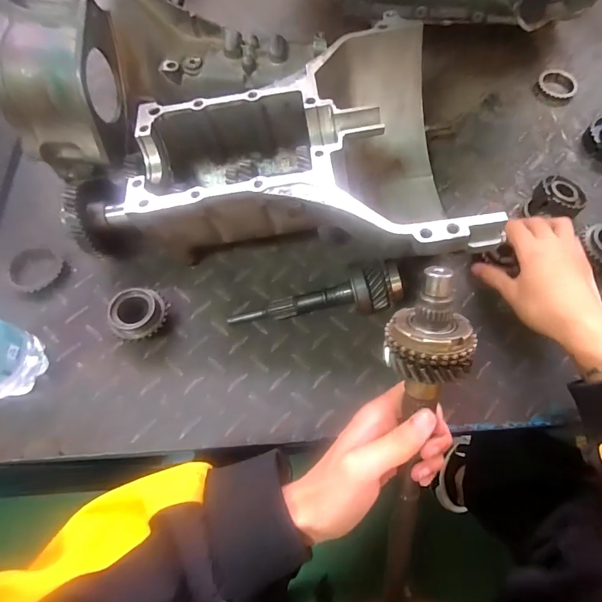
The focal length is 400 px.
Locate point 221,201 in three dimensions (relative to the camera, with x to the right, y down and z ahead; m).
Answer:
(-0.064, -0.083, 0.345)

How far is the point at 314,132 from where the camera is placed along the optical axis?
38.2cm

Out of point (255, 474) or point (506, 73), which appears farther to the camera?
point (506, 73)

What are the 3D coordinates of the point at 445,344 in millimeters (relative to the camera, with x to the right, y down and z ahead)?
(85, 25, 225)

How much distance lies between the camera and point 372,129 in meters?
0.348

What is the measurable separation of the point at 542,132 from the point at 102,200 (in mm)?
530

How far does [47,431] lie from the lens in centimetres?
37.4

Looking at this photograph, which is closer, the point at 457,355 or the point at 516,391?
the point at 457,355

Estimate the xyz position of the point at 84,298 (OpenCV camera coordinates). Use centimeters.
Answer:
(-21.2, -0.3, 42.6)

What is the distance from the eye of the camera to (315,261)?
1.432 feet

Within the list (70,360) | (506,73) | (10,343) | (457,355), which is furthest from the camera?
(506,73)

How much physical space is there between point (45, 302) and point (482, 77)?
611mm

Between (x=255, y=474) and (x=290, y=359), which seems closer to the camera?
(x=255, y=474)

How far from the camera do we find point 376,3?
1.767 feet

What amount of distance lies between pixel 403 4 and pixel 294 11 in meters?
0.165

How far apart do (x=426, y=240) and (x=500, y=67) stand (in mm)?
445

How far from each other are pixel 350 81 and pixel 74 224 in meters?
0.312

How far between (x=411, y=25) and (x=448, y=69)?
0.178 meters

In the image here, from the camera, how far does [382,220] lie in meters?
0.298

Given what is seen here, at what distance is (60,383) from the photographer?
39.1 centimetres

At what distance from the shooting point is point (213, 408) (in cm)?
37.6

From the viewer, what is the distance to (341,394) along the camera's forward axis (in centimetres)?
37.3

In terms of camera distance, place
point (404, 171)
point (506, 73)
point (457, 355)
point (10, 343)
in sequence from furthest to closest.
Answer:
1. point (506, 73)
2. point (404, 171)
3. point (10, 343)
4. point (457, 355)
